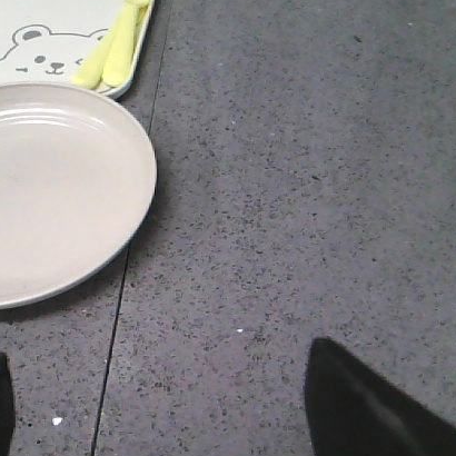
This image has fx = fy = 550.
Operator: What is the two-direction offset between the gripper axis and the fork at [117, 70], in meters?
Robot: 0.036 m to the left and 0.040 m up
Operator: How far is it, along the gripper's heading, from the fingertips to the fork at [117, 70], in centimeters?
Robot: About 37.4 cm
